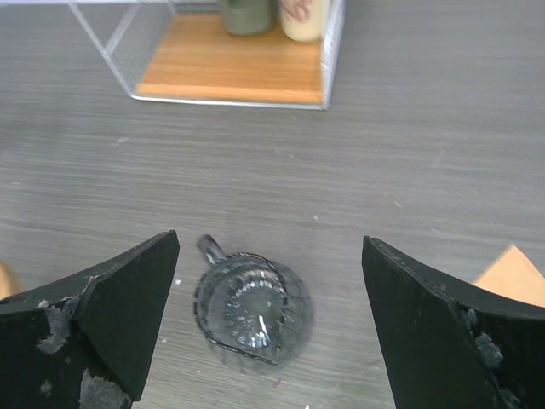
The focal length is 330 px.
[request] How far off is the surface at (100, 119) from whoever took this picture?
[reply] The distance from the camera to the surface at (100, 119) is 20 in.
[request] What's the distance to the surface at (127, 112) from the camera position?
[reply] Measured from the camera, the surface at (127, 112) is 20 in away.
[request] Is the surface at (330, 210) nearer to the point the photo was taken from than the surface at (69, 313)?
[reply] No
